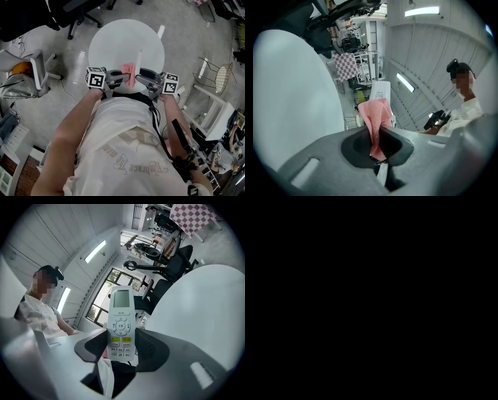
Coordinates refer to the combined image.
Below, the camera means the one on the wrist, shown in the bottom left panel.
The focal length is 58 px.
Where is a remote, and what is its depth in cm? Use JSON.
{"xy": [120, 320], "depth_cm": 9.3}
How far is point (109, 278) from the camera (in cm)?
343.4
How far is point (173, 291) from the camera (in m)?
0.250
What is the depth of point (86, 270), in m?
2.123
